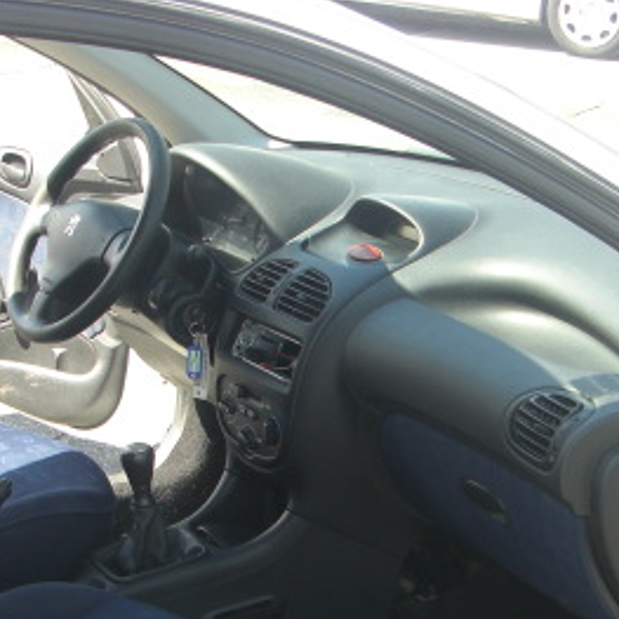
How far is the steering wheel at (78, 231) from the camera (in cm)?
243.2
